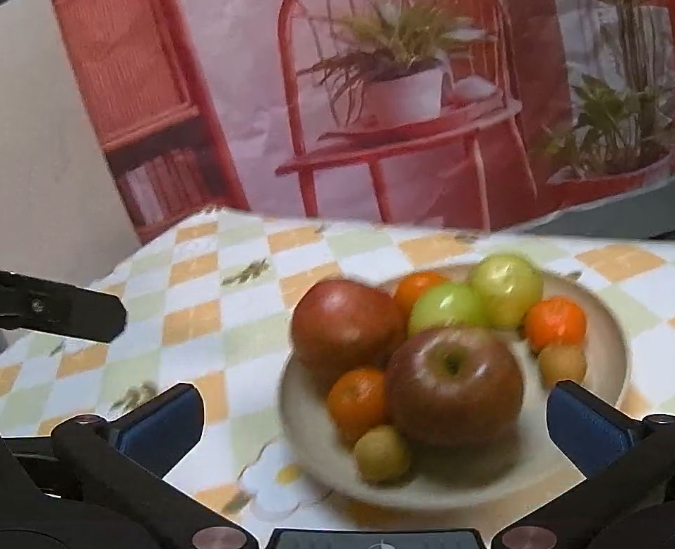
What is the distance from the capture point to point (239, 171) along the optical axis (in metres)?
0.872

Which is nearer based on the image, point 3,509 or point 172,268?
point 3,509

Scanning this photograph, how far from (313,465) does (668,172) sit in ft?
3.682

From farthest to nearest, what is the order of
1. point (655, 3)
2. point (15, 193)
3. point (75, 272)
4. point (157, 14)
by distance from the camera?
1. point (75, 272)
2. point (15, 193)
3. point (655, 3)
4. point (157, 14)

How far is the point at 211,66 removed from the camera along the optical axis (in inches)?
30.86

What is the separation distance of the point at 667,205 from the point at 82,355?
47.87 inches

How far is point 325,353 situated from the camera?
28.5 cm

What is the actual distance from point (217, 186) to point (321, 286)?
61.8 cm

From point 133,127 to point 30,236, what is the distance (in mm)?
558

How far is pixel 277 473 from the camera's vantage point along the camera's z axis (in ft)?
0.896

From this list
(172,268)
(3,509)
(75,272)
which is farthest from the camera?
(75,272)

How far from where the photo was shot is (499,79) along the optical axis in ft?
2.863

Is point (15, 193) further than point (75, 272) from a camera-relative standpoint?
No

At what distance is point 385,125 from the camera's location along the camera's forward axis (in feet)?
2.890

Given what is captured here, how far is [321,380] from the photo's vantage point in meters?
0.298

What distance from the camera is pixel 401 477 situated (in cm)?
24.3

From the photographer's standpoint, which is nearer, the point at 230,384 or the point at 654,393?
the point at 654,393

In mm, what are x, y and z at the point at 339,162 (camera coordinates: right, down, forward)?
(3, -194, 900)

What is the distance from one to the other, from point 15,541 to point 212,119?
2.758 feet

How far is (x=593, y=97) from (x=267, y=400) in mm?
905

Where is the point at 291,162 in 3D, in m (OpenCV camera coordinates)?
(-0.079, -0.191, 0.886)

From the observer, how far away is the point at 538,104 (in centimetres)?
90.6

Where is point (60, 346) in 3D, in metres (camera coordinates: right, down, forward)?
(-0.274, 0.071, 0.464)
